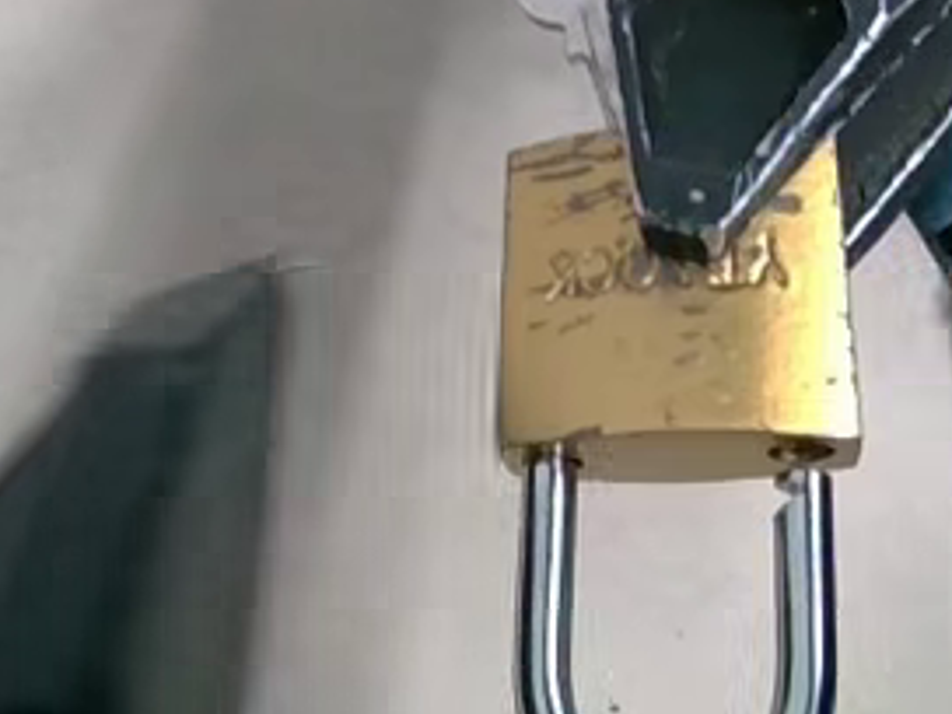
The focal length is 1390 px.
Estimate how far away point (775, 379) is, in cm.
8.6
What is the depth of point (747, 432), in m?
0.085
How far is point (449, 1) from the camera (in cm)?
25.1
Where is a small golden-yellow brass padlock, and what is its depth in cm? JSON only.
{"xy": [652, 365], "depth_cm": 8.9}
